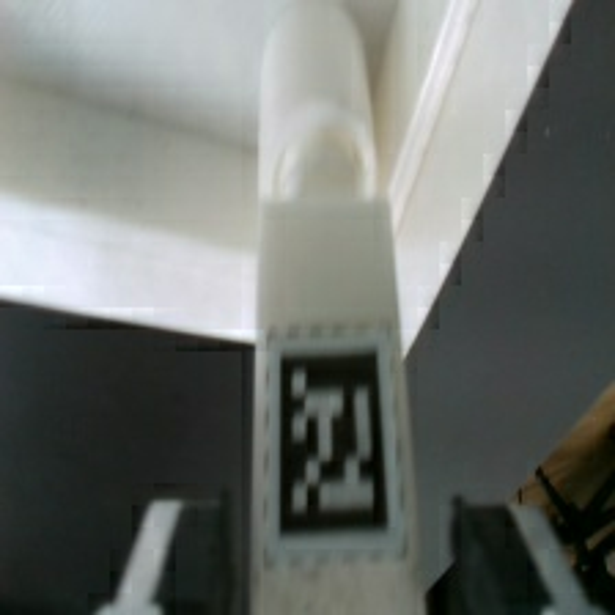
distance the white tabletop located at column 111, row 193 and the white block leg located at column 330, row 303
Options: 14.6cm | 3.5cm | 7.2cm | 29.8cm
7.2cm
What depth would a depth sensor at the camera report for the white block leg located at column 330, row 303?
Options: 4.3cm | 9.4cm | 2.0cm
9.4cm
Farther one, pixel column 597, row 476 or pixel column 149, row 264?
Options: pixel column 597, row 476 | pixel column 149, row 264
pixel column 597, row 476
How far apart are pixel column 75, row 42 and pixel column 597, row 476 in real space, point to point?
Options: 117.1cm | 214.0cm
214.0cm
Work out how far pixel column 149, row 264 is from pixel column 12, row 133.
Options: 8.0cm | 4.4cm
4.4cm
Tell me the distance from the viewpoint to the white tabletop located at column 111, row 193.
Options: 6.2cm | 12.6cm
12.6cm
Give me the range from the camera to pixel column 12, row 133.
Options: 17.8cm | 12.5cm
12.5cm
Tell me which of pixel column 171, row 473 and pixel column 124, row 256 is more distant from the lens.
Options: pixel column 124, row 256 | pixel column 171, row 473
pixel column 171, row 473
